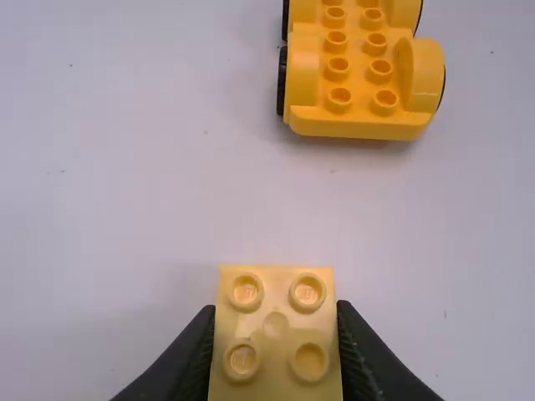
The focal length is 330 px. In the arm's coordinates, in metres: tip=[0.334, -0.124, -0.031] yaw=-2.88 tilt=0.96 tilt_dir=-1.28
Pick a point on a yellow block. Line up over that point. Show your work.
Yellow block: pixel (275, 335)
Where the gripper would land: (276, 321)
Gap right in the image ~ 0.000 m
Gap up in the image ~ -0.005 m
Image right, in the arm's axes = (cos(yaw), sin(yaw)) = (cos(-2.88), sin(-2.88)) = (-0.966, -0.259)
Image up, in the arm's axes = (-sin(yaw), cos(yaw)) = (0.259, -0.966)
Move = gap right * image right + gap up * image up = 0.000 * (-0.966, -0.259) + (-0.005) * (0.259, -0.966) = (-0.001, 0.005) m
Goal = tip + move = (0.334, -0.124) + (-0.001, 0.005) = (0.333, -0.119) m
Distance to move = sqrt((-0.001)**2 + 0.005**2) = 0.005 m
Lined up before the move (within 0.02 m)? 0.005 < 0.02, so yes
